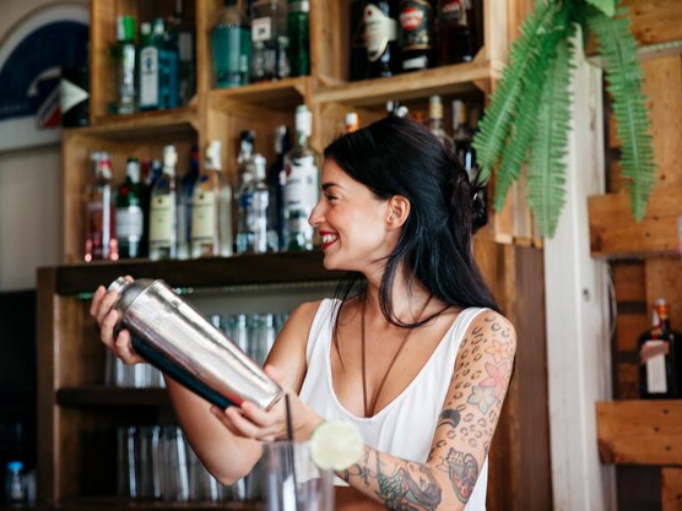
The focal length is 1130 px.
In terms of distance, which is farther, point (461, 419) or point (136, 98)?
point (136, 98)

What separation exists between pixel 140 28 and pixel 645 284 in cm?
170

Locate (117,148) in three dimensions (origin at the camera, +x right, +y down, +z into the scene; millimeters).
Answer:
(-684, -326, 3462)

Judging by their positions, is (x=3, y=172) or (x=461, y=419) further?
(x=3, y=172)

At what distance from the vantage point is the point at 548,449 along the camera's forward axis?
263 cm

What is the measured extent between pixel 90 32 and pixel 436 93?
1.18m

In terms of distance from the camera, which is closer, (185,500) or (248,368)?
(248,368)

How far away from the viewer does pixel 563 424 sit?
261cm

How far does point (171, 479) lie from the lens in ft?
9.81

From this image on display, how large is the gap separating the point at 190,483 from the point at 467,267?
4.46 ft

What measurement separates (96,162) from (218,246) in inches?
21.2

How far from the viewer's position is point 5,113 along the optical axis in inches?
151

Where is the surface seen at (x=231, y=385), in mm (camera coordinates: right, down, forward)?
(-117, 138, 1201)

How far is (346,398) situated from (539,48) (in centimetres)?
100

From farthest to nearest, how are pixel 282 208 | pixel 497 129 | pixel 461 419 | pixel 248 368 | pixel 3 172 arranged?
1. pixel 3 172
2. pixel 282 208
3. pixel 497 129
4. pixel 461 419
5. pixel 248 368

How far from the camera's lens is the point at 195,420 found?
172 cm

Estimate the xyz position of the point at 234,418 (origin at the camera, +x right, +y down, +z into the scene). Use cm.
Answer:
(-11, 17, 121)

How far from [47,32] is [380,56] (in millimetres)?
1468

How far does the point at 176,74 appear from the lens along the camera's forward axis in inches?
126

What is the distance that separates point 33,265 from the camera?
3794 mm

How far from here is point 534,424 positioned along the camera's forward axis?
8.40 ft

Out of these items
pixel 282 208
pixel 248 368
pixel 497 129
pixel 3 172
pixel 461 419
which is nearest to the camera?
pixel 248 368

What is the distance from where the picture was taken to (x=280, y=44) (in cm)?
297
